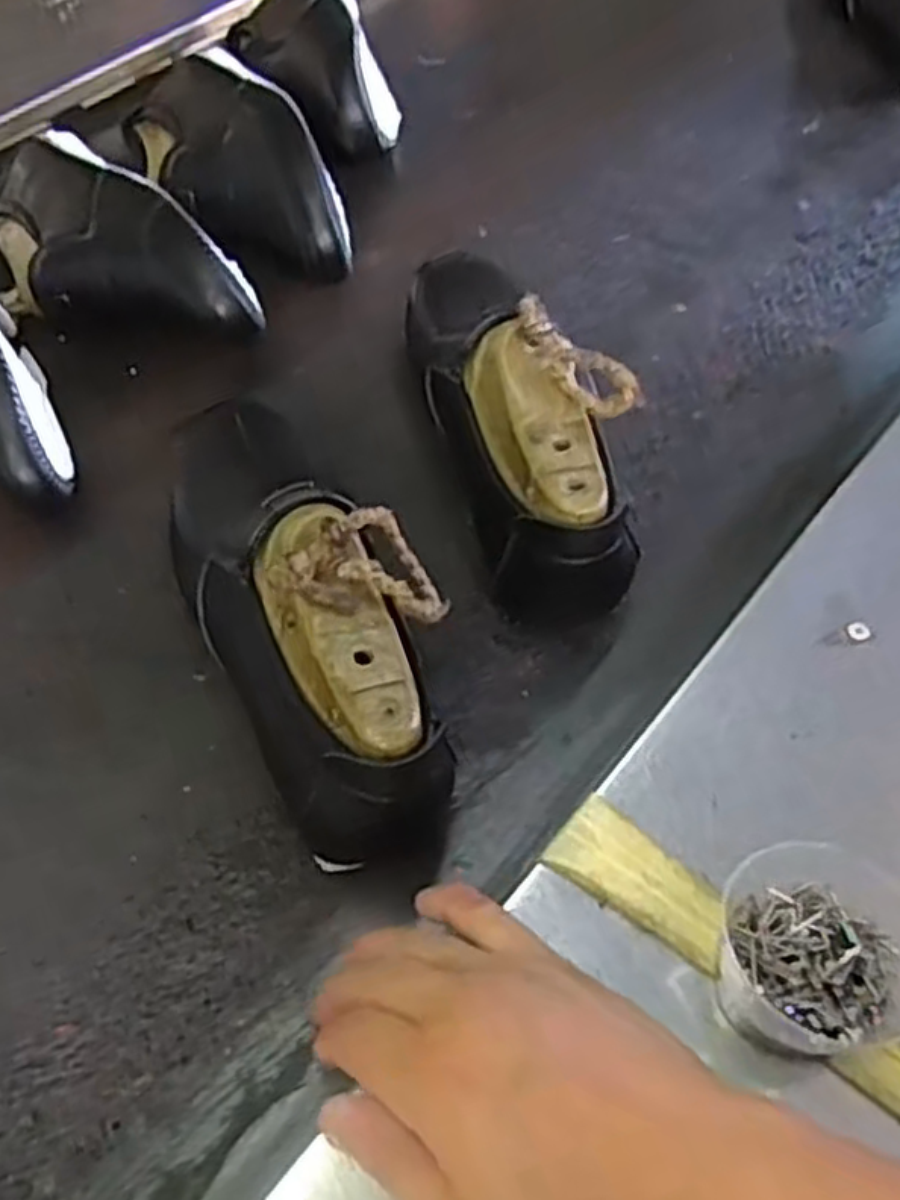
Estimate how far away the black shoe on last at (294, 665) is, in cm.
44.7
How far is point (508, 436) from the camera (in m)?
0.481
